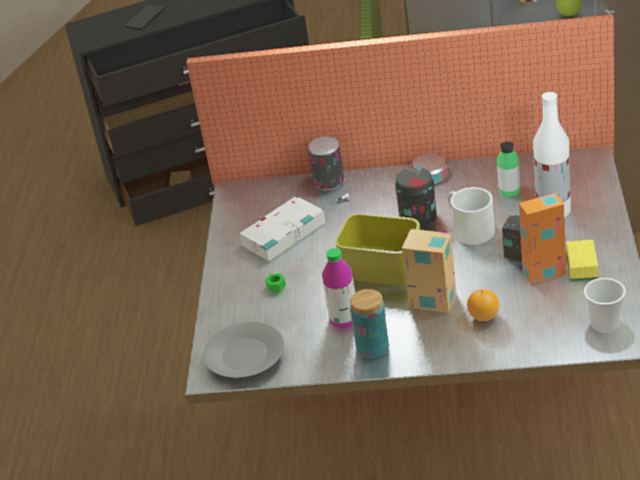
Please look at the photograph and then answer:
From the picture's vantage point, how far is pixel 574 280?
114.69 inches

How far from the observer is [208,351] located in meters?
2.87

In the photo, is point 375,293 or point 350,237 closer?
point 375,293

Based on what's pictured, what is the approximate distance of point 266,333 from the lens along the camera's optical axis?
289.2 centimetres

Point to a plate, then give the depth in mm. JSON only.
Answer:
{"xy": [243, 349], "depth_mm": 2875}

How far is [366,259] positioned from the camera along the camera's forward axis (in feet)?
9.72

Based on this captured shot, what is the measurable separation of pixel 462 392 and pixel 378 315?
1074mm

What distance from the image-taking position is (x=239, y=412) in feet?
12.46

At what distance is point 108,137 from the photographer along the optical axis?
446.4 cm

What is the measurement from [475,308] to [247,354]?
47.8 centimetres

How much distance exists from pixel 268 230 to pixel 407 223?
0.33 metres

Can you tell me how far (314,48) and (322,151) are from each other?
0.24 metres

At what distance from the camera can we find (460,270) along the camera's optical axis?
9.818ft

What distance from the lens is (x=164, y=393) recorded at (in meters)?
3.90

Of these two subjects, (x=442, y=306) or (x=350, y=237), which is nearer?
(x=442, y=306)

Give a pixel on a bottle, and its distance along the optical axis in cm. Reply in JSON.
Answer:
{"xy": [508, 170], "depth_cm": 313.5}

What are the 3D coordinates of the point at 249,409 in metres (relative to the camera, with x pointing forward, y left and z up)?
(3.803, 0.194, -0.466)

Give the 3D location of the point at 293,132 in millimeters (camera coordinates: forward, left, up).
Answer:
(3303, 63, 257)

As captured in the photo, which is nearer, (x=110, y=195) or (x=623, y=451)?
(x=623, y=451)
